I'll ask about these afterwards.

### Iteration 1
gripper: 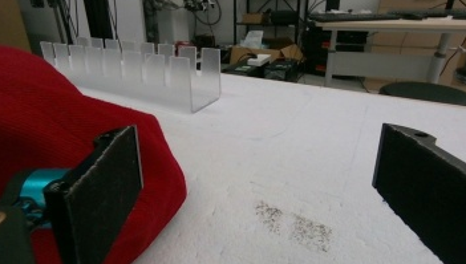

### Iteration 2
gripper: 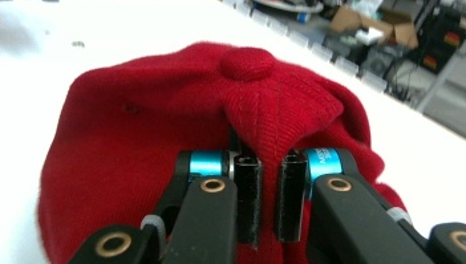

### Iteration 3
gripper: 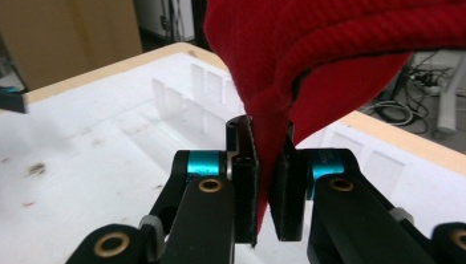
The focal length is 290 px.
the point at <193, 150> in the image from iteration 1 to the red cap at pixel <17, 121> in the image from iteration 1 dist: 171mm
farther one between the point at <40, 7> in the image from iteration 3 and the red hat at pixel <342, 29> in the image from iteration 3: The point at <40, 7> in the image from iteration 3
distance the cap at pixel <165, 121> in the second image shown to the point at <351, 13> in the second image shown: 2945mm
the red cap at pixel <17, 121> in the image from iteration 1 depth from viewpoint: 103mm
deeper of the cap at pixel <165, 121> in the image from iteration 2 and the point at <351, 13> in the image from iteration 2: The point at <351, 13> in the image from iteration 2
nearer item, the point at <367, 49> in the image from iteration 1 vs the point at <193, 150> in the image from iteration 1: The point at <193, 150> in the image from iteration 1
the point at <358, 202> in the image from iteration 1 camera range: 202mm
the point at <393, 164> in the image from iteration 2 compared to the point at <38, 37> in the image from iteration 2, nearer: The point at <393, 164> in the image from iteration 2
